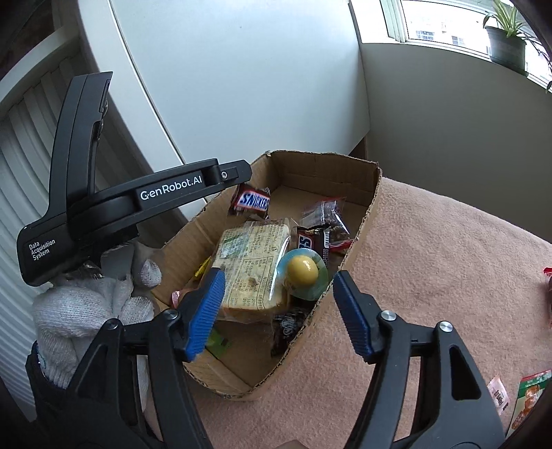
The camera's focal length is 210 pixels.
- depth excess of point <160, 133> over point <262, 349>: 4.1 cm
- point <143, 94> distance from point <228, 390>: 29.0 cm
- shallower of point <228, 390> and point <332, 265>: point <228, 390>
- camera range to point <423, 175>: 62.6 cm
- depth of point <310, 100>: 39.3 cm
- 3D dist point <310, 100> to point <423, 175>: 52.3 cm
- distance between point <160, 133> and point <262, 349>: 25.1 cm
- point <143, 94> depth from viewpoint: 17.2 cm
